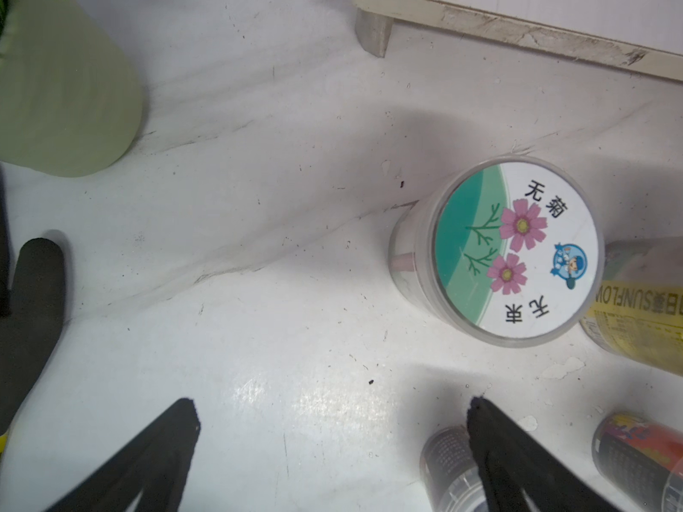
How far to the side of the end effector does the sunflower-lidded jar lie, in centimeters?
7.3 centimetres to the right
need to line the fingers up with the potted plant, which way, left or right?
Left
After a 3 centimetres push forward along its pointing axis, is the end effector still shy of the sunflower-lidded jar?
Yep
